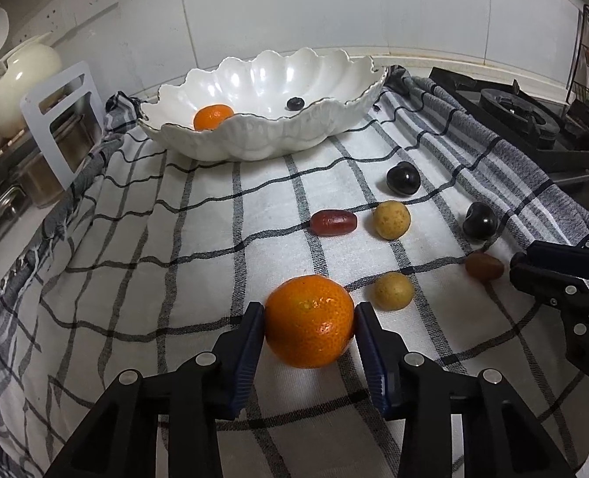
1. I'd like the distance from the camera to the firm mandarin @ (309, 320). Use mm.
The firm mandarin @ (309, 320) has a depth from the camera of 103 mm.
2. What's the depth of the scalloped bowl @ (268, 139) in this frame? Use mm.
The scalloped bowl @ (268, 139) lies at roughly 199 mm from the camera.
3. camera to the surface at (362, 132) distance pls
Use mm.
The camera is separated from the surface at (362, 132) by 270 mm.
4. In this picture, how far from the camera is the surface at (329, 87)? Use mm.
The surface at (329, 87) is at a depth of 329 mm.
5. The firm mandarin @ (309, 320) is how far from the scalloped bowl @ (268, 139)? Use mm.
The vector from the scalloped bowl @ (268, 139) to the firm mandarin @ (309, 320) has a length of 148 mm.
